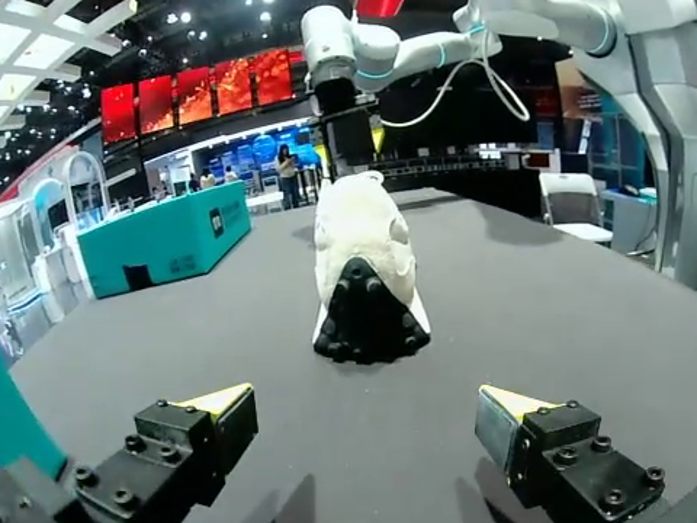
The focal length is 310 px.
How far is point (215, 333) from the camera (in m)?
0.281
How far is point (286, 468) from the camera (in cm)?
13.5
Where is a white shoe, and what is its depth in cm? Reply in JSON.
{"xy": [372, 318], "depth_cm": 20.5}
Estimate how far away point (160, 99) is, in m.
3.567
